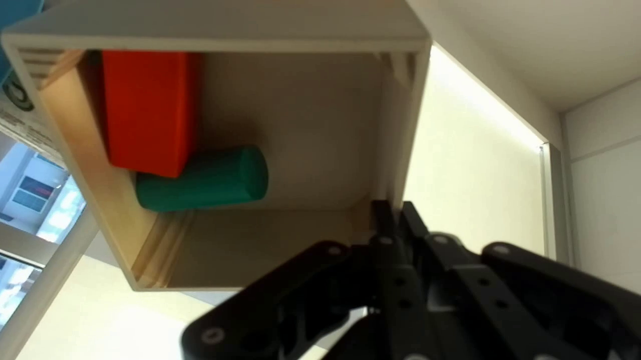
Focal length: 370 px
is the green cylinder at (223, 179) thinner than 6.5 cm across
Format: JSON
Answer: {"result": true}
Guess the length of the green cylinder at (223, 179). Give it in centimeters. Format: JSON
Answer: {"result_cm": 7}
